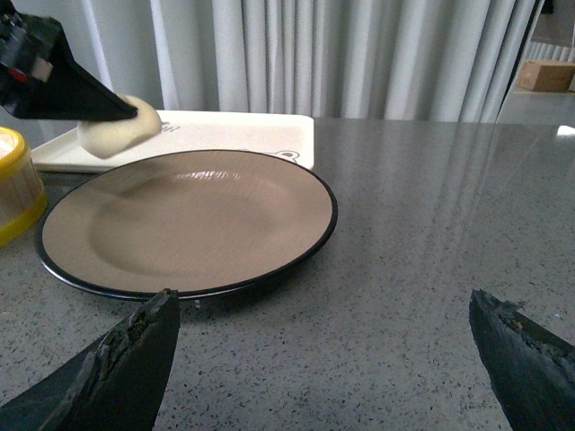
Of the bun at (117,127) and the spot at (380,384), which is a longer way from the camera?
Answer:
the bun at (117,127)
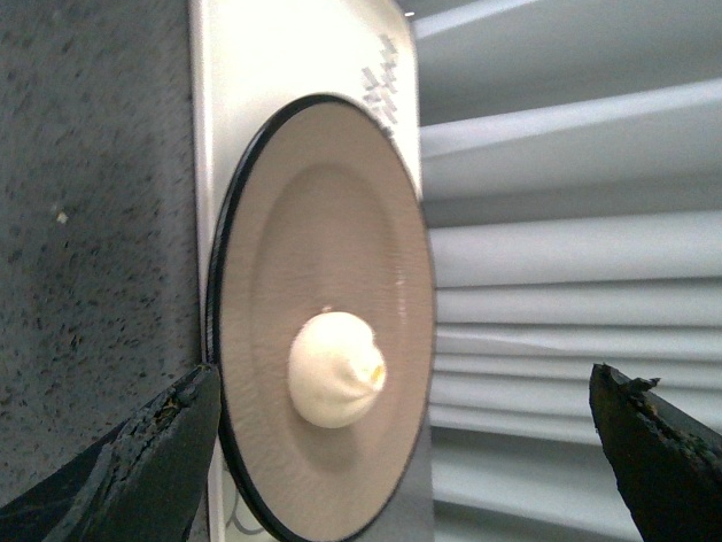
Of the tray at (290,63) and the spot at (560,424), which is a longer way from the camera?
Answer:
the spot at (560,424)
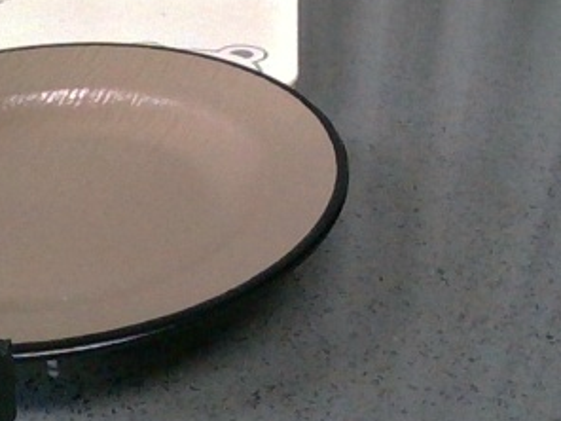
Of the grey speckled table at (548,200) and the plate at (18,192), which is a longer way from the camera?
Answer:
the grey speckled table
